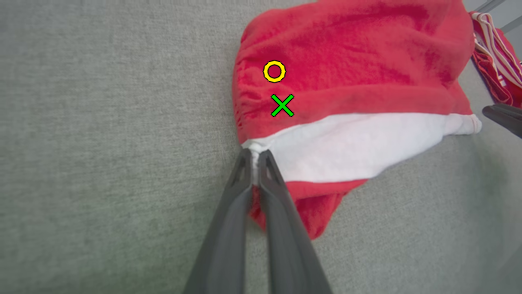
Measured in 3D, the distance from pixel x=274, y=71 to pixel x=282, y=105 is 28 millimeters.
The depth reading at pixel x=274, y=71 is 127 millimeters.
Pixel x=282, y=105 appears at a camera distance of 112 millimeters.
